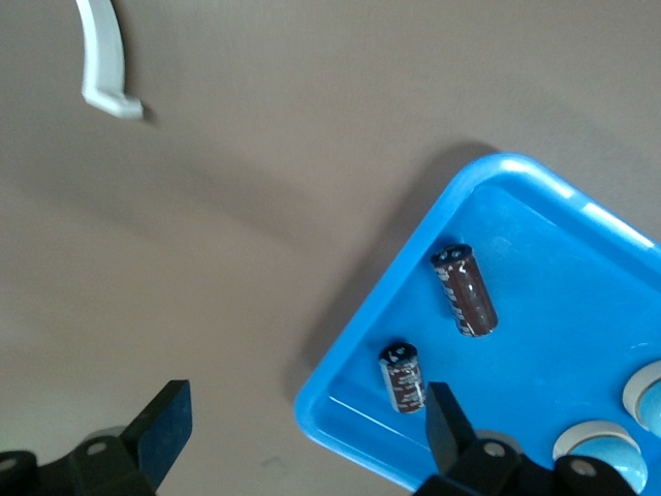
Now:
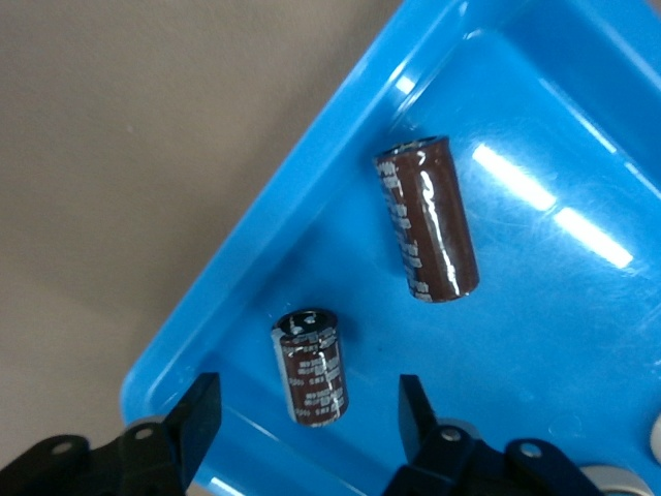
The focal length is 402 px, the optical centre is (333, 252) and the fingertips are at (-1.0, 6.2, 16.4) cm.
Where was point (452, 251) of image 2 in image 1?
[481, 309]
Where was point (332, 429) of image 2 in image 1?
[419, 414]
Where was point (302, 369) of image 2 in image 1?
[401, 381]
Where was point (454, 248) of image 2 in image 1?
[482, 307]
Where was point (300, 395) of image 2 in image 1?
[400, 396]
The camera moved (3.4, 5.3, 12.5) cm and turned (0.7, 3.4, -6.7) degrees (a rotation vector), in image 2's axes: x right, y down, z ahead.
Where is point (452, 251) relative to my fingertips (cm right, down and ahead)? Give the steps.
Same point in image 1: (481, 309)
Lens distortion: small
Without the rotation = (481, 309) rotated by (-0.7, -3.4, 6.7) degrees = (447, 328)
Shift in y = 328 - 251 = 77 px
Pixels from centre = 328 - 252 = 76 px
Depth = (focal length * move down - pixels from centre * move ahead) / shift = (402 * 5.3 - 76 * 12.5) / 77 = (2130.6 - 950) / 77 = 1180.6 / 77 = 15.3 cm
Right of the camera = (x - centre x) * depth / focal length = (452 - 333) * 15.3 / 402 = 4.5 cm
Down from the camera = (y - centre y) * depth / focal length = (251 - 252) * 15.3 / 402 = 0.0 cm
From the fingertips = (right, down, depth) - fingertips = (4.5, 0.0, 15.3) - (-1.0, 6.2, 16.4) = (5.5, -6.2, -1.1) cm
Between the fingers? no
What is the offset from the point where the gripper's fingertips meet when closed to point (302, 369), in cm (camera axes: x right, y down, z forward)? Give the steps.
Same point in image 1: (401, 381)
Lens distortion: small
Without the rotation = (401, 381) rotated by (-0.7, -3.4, 6.7) degrees = (361, 391)
Shift in x = 361 - 302 = 59 px
Pixels from centre = 361 - 333 = 28 px
Depth = (focal length * move right - pixels from centre * move ahead) / shift = (402 * 3.4 - 28 * 12.5) / 59 = (1366.8 - 350) / 59 = 1016.8 / 59 = 17.2 cm
Right of the camera = (x - centre x) * depth / focal length = (302 - 333) * 17.2 / 402 = -1.3 cm
Down from the camera = (y - centre y) * depth / focal length = (369 - 252) * 17.2 / 402 = 5.0 cm
From the fingertips = (right, down, depth) - fingertips = (-1.3, 5.0, 17.2) - (-1.0, 6.2, 16.4) = (-0.3, -1.2, 0.8) cm
Between the fingers? maybe
